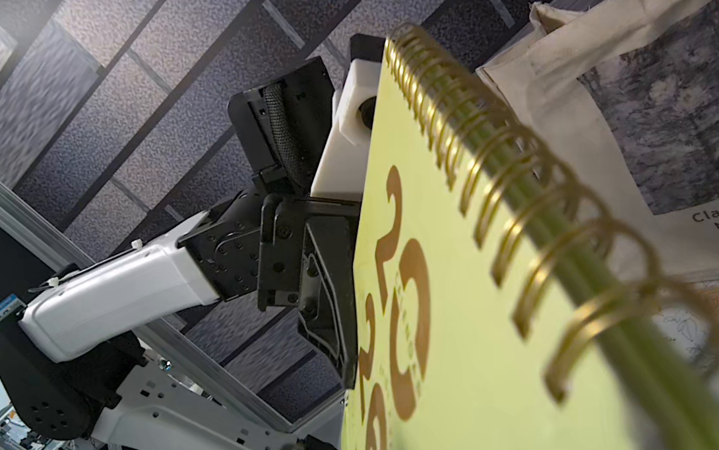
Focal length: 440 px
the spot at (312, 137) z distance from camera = 0.29 m
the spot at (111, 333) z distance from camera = 0.39 m
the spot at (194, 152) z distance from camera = 0.69 m
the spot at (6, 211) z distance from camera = 0.74 m
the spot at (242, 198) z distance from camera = 0.33 m
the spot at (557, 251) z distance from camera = 0.05 m
